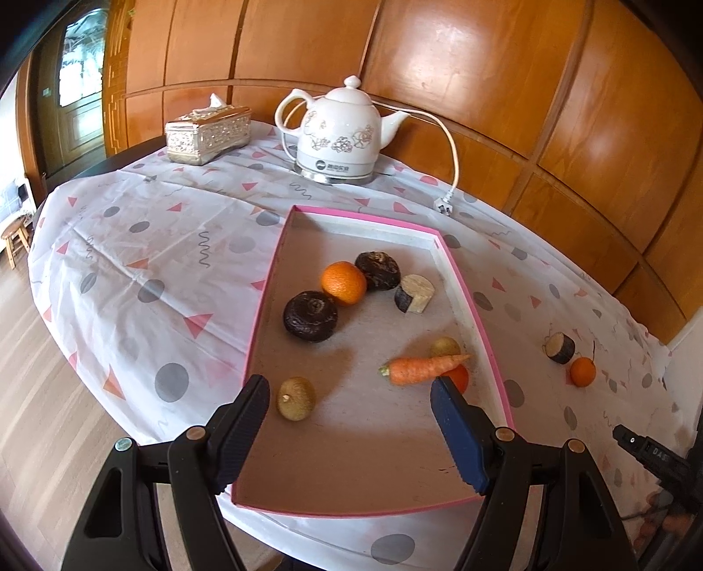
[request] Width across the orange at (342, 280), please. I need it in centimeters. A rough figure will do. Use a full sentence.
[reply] The real width of the orange at (342, 280) is roughly 4 centimeters.
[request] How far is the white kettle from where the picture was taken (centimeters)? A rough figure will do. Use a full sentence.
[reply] In camera coordinates, the white kettle has a depth of 36 centimeters.
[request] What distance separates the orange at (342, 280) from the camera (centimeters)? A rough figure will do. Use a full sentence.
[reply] Measured from the camera, the orange at (342, 280) is 22 centimeters away.
